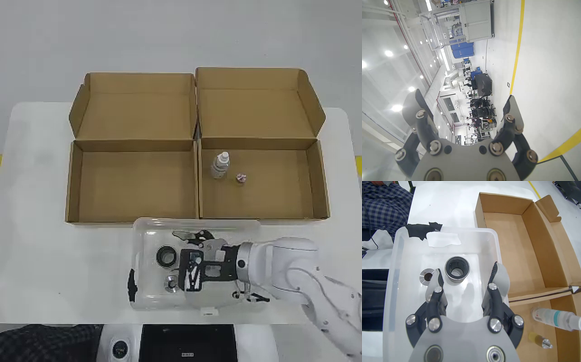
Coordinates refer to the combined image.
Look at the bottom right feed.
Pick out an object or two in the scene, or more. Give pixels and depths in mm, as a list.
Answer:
- disc [426,276]: 179 mm
- tub [443,232]: 163 mm

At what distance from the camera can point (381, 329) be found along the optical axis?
0.355 m

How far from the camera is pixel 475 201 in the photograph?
0.323 meters

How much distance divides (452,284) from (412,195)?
52.8cm

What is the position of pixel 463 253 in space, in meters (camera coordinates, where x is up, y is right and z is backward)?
(0.047, -0.015, -0.252)

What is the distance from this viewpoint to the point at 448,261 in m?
0.172

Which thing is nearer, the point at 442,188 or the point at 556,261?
the point at 556,261

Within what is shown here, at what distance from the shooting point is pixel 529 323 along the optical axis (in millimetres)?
221

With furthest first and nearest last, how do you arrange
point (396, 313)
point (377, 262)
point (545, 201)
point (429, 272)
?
point (377, 262), point (545, 201), point (429, 272), point (396, 313)

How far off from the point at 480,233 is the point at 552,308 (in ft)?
1.078

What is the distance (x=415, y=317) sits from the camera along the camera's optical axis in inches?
2.68

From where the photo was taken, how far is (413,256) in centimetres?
22.6

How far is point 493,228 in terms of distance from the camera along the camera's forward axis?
0.961 feet

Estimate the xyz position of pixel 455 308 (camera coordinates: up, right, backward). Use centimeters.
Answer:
(-10.3, -3.4, -21.3)

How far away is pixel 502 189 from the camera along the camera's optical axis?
1.211 feet

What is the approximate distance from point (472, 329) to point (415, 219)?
351 mm

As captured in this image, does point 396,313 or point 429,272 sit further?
point 429,272

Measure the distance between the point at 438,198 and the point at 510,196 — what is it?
26.6 centimetres
